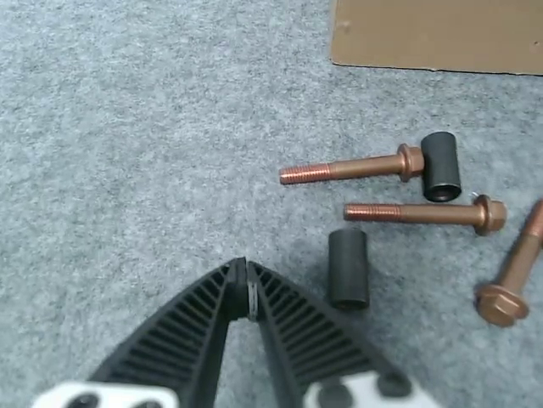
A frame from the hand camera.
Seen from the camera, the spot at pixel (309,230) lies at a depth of 16 cm.
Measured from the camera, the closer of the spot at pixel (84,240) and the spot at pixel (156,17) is the spot at pixel (84,240).
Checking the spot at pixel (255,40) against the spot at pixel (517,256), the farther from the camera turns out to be the spot at pixel (255,40).
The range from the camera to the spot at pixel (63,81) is 18 cm.
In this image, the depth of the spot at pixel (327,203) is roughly 16 cm.
